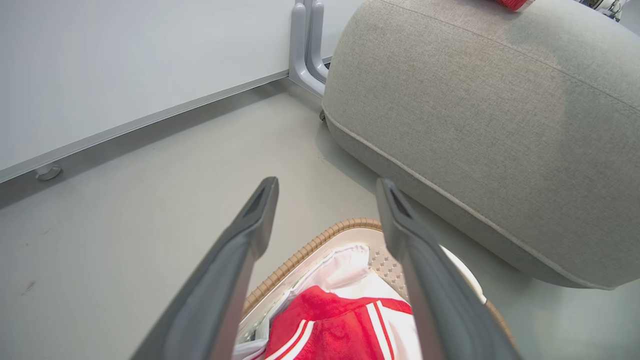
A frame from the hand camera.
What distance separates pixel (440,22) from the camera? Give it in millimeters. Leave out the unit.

303

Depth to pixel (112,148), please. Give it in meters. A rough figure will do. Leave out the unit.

0.42

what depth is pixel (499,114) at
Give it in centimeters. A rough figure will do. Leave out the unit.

28

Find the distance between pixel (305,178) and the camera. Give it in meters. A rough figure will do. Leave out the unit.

0.47

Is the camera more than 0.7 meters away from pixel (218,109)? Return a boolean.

false

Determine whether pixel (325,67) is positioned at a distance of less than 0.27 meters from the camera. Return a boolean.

false

